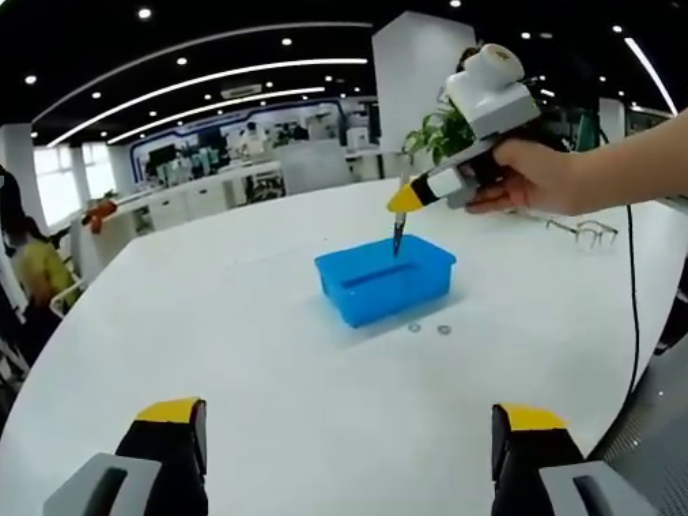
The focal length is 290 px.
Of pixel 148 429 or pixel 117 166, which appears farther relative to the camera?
pixel 117 166

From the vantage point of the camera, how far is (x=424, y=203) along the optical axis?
268mm

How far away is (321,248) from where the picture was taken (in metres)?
0.584

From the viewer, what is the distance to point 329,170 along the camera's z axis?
179.4cm

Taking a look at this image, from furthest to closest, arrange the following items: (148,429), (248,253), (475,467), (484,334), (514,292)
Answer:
(248,253) > (514,292) > (484,334) > (475,467) > (148,429)

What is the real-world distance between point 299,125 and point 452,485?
539.0cm

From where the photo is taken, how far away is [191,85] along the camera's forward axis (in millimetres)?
3626

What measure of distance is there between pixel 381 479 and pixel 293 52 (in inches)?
191.60

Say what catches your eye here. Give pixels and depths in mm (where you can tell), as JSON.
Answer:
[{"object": "container", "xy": [382, 278]}, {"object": "washers", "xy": [415, 328], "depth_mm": 328}]

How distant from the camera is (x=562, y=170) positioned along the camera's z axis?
0.569 ft

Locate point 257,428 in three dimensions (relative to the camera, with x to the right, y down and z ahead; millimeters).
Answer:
(-80, 155, 222)

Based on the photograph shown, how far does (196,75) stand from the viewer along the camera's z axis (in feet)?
11.242

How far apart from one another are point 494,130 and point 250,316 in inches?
14.68

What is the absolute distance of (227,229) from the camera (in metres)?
0.817

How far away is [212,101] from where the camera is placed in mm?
4290

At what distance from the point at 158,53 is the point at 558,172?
153.14 inches

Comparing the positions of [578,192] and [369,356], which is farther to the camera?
[369,356]

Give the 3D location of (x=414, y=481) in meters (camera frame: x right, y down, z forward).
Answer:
(0.051, 0.166, 0.162)
